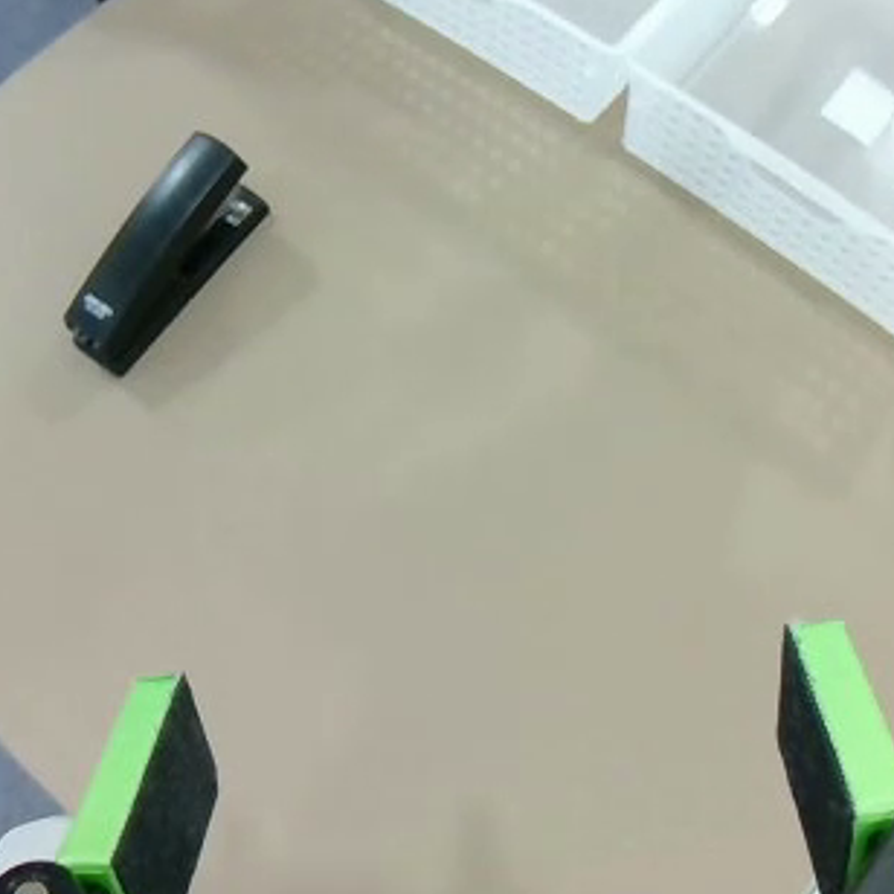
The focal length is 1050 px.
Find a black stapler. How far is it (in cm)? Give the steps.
Pixel: (195, 210)
Edge pixels: (80, 344), (242, 161)
Size in pixels = √((242 - 80)² + (344 - 161)²) = 244 px
True size ≈ 11.6 cm
Depth = focal length · true size / size in pixels = 1050 · 11.6 / 244 = 49.9 cm
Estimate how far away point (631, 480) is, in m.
0.48
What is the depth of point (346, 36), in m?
0.59
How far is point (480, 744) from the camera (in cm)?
43.6
